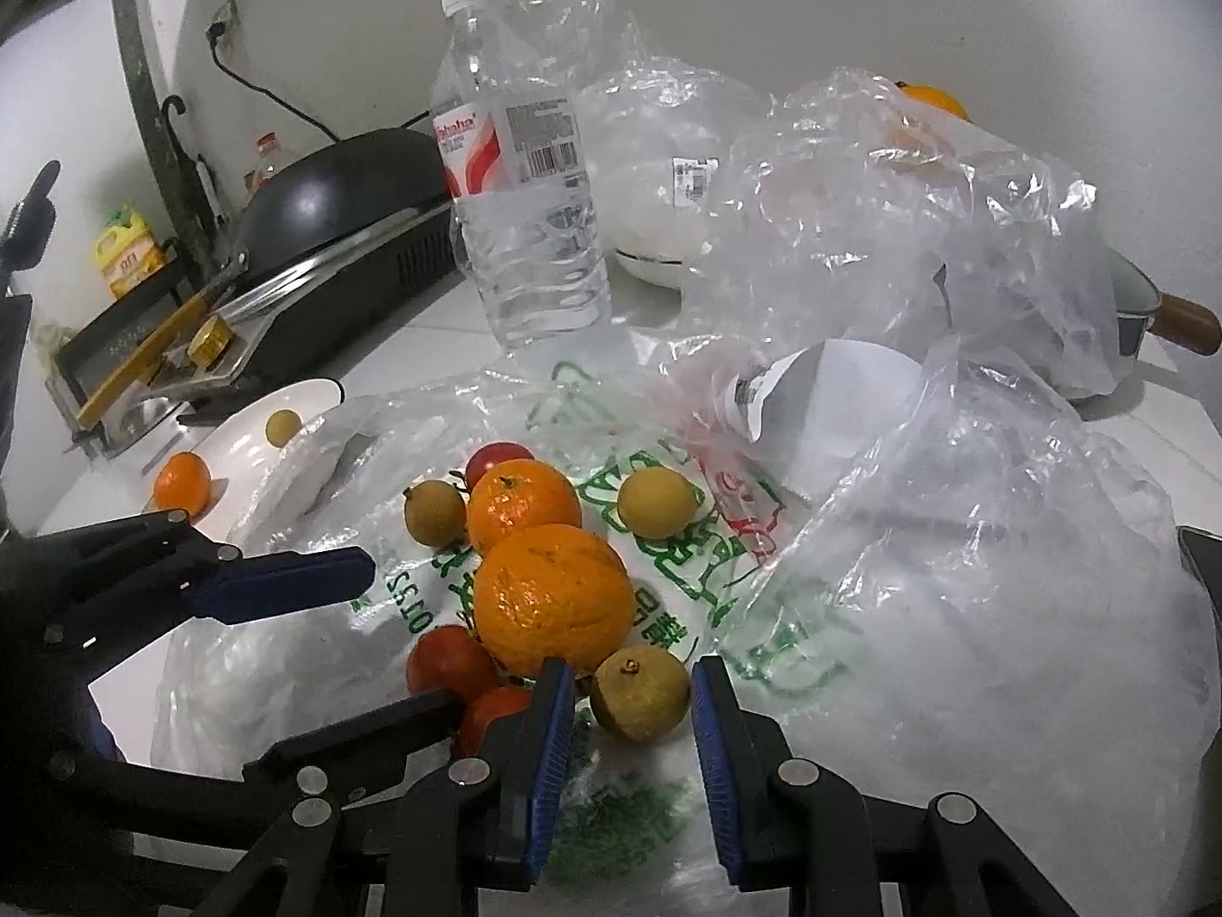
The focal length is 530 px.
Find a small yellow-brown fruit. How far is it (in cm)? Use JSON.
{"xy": [660, 503], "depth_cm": 17.0}
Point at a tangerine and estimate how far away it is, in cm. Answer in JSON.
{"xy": [554, 592], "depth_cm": 12.9}
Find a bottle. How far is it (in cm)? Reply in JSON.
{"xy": [507, 130], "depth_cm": 17.8}
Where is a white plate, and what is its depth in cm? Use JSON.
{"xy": [234, 452], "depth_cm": 28.9}
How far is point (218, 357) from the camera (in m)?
0.288
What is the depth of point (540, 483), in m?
0.168
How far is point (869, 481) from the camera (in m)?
0.138
